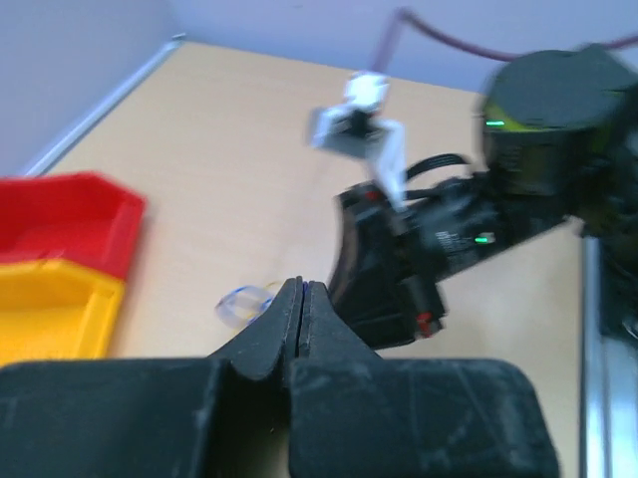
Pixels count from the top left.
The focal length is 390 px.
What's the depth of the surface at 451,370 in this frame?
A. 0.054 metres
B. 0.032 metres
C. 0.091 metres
B.

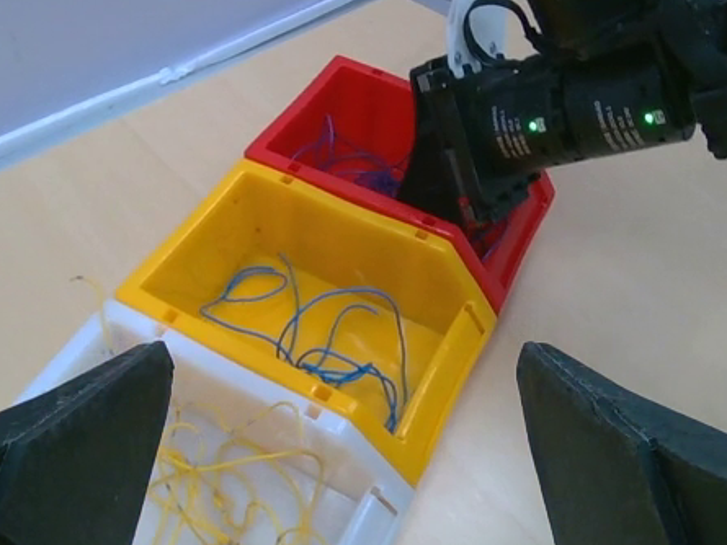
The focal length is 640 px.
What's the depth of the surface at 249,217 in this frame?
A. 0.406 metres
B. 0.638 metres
A.

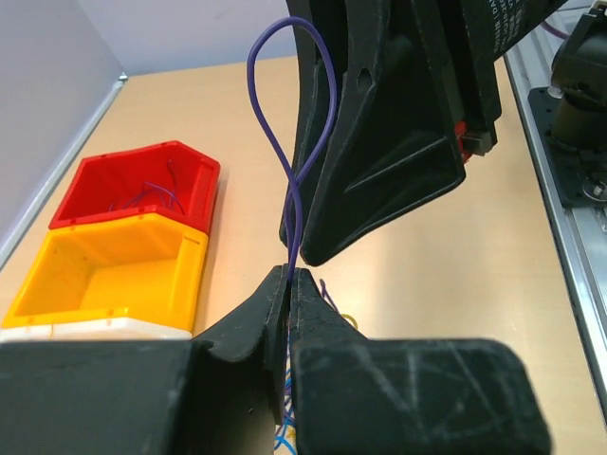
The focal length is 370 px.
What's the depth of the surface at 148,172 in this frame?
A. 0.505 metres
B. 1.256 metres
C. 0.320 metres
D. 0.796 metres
A.

